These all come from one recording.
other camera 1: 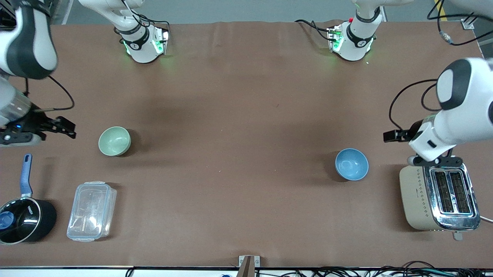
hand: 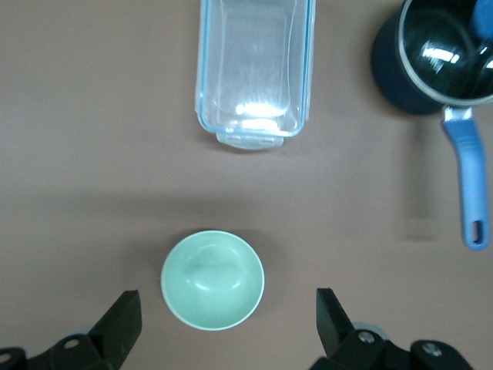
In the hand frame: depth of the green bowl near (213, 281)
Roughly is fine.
44 centimetres
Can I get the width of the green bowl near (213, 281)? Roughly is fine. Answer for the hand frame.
14 centimetres
